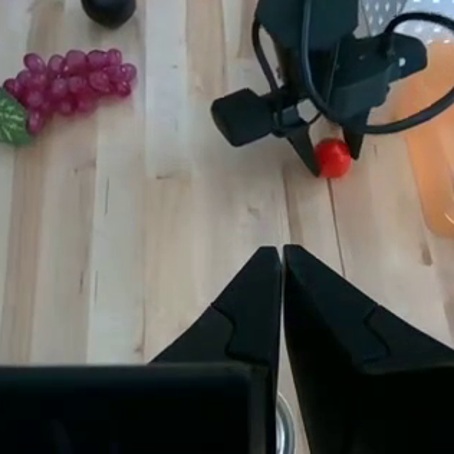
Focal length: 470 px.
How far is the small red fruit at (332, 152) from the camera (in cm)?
43.6
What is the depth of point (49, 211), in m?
0.423
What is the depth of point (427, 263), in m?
0.435
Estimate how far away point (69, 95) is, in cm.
43.9
